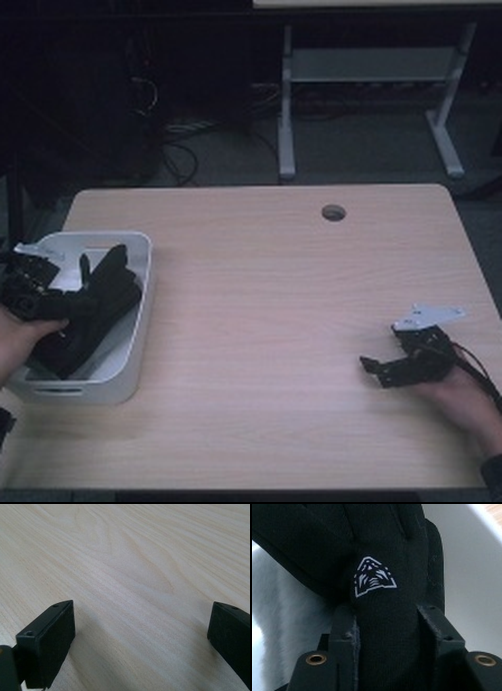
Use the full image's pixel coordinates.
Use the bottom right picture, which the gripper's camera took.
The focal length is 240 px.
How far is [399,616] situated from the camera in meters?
0.091

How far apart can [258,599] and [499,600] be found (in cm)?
21.3

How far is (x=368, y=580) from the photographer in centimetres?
9.8

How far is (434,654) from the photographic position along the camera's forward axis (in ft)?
0.254

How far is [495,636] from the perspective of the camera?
22.0 cm

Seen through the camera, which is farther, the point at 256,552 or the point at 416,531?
the point at 256,552

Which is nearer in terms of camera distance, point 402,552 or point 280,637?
point 402,552

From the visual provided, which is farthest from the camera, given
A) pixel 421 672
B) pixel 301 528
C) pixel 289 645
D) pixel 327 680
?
pixel 289 645

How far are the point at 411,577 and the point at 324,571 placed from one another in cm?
3.9

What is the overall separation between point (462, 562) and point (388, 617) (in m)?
0.175

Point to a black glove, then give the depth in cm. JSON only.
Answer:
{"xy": [377, 556], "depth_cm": 10.7}

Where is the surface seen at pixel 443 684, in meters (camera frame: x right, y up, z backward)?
(0.021, -0.028, -0.078)

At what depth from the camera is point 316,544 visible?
0.355ft

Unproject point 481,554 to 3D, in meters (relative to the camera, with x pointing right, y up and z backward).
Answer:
(0.103, 0.042, -0.247)

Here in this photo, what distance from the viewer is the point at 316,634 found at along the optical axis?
0.180m

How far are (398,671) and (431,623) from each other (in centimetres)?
2.0

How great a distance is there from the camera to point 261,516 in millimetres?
104

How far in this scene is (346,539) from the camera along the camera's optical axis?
0.382 feet
